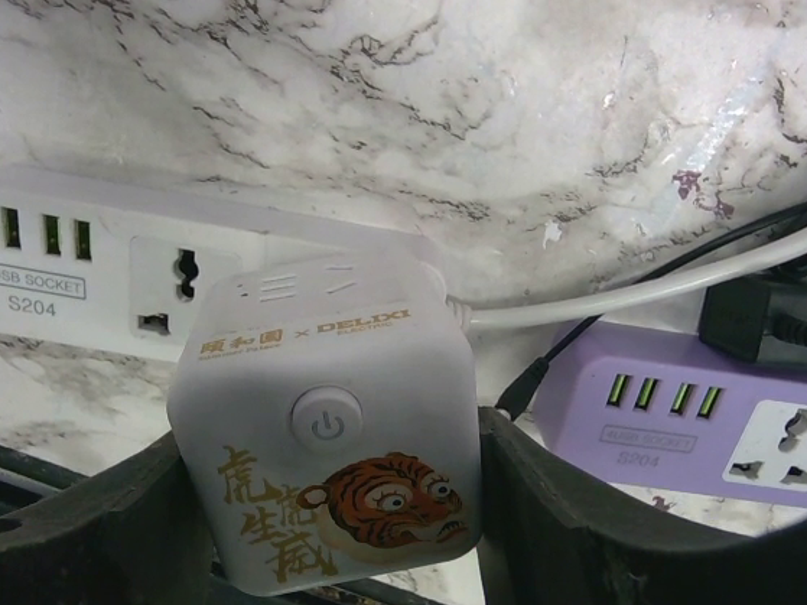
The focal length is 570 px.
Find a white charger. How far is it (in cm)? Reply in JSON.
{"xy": [322, 407], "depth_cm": 10.2}
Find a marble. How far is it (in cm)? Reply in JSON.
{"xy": [569, 137], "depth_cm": 18.2}
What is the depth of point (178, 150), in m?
0.188
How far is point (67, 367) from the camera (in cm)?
22.4
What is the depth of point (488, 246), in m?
0.198
